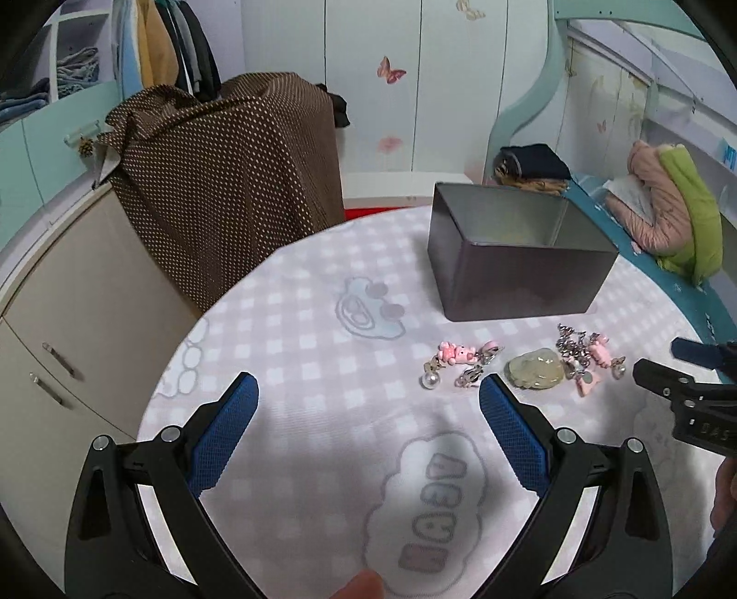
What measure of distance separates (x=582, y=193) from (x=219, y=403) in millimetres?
1654

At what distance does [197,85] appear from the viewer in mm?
664

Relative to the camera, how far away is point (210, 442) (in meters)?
0.067

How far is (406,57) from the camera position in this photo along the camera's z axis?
0.859 m

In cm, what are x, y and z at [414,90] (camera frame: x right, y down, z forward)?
(19.5, -88.7, 97.0)

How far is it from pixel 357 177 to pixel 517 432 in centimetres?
125.4

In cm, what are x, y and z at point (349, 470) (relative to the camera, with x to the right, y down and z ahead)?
(-1.0, 9.0, 12.8)

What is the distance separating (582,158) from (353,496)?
1791 mm

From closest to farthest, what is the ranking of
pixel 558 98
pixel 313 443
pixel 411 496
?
pixel 411 496 → pixel 313 443 → pixel 558 98

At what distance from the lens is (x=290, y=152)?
48.9 cm

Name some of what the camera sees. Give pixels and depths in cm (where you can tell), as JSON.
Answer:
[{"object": "brown dotted cloth", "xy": [220, 179], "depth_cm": 49.4}, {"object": "open grey metal box", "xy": [516, 258], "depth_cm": 15.7}, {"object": "silver chain", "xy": [574, 346]}, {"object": "pearl earring", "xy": [429, 380], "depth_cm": 15.9}, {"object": "round checked table", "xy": [323, 285], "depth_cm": 22.8}, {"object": "pale green jade pendant", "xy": [537, 371], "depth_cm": 15.6}]

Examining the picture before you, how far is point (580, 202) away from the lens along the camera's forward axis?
1.003 metres

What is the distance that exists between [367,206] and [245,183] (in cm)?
60.8

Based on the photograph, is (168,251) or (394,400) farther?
(168,251)

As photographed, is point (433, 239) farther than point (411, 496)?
Yes

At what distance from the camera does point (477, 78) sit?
2.973 ft

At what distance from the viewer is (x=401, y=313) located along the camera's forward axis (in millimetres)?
206

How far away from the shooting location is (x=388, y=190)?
42.31 inches
